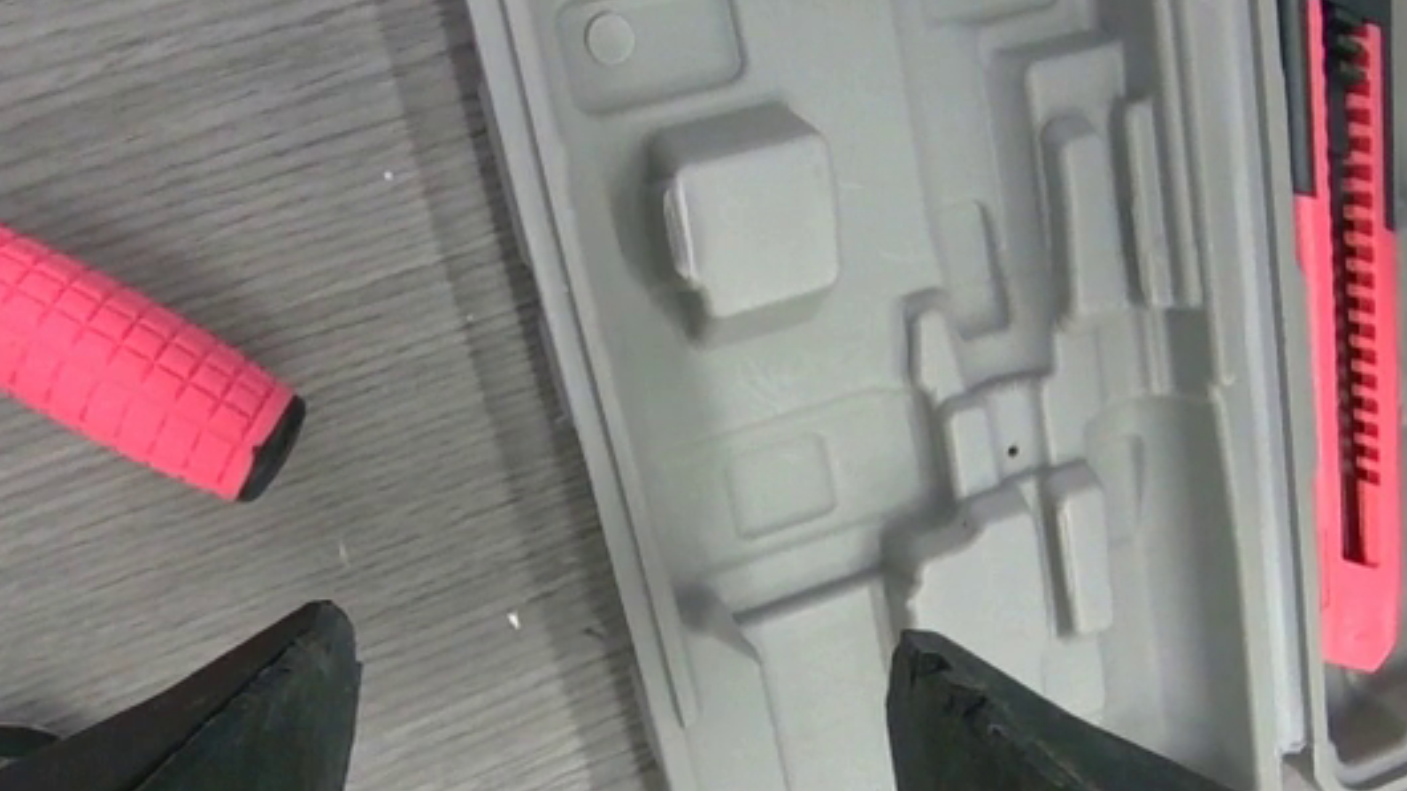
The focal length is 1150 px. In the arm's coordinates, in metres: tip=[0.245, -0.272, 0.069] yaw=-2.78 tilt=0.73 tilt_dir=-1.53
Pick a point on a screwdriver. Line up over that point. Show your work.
Screwdriver: at (35, 325)
Where the gripper would land: (536, 553)
Gap right in the image ≈ -0.073 m
Gap up in the image ≈ 0.042 m
Image right, in the arm's axes = (cos(yaw), sin(yaw)) = (cos(-2.78), sin(-2.78)) = (-0.935, -0.354)
Image up, in the arm's axes = (-sin(yaw), cos(yaw)) = (0.354, -0.935)
Move = gap right × image right + gap up × image up = -0.073 × (-0.935, -0.354) + 0.042 × (0.354, -0.935) = (0.083, -0.013) m
Goal = tip + move = (0.245, -0.272) + (0.083, -0.013) = (0.328, -0.285) m
Distance to move = √(0.083² + (-0.013)²) = 0.084 m
Lined up already (within 0.02 m)? 0.084 ≥ 0.02, so no
